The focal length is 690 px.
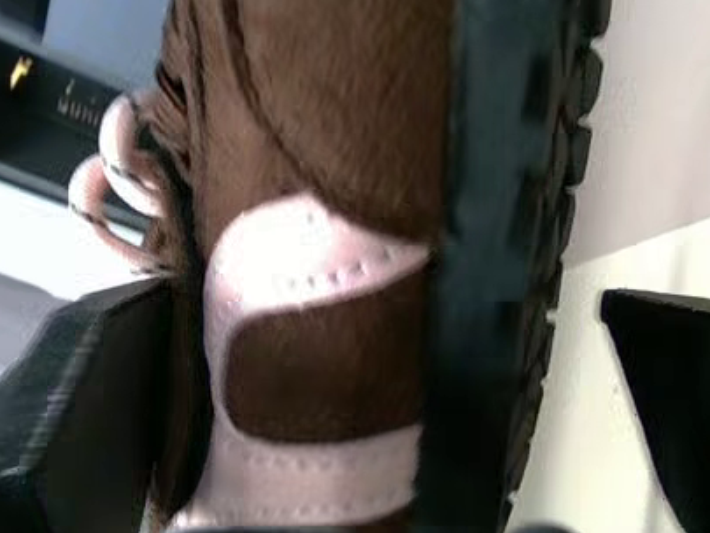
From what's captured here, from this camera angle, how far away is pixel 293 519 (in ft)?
0.267

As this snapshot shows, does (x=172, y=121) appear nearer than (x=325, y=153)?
No

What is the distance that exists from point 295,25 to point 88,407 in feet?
0.139

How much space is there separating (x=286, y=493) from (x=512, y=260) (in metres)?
0.038

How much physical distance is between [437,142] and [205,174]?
29 millimetres

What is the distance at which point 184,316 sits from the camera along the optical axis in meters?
0.087

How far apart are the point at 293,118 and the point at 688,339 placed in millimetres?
52

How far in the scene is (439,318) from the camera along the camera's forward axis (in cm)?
7.4

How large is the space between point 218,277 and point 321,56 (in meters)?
0.028

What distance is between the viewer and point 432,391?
7.6 centimetres

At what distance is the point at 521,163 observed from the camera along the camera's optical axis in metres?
0.069

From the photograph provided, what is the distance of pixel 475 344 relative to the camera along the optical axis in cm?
7.4

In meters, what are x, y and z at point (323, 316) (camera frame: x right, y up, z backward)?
(-0.003, -0.005, -0.073)

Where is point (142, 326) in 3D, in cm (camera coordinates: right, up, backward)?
(-2.5, -0.7, -8.0)

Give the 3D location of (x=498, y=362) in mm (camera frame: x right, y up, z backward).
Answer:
(15, -10, -75)

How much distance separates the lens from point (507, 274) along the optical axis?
7.2 centimetres

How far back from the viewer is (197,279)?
0.282ft

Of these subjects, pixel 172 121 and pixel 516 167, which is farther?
pixel 172 121

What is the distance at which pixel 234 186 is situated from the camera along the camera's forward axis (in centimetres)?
7.9
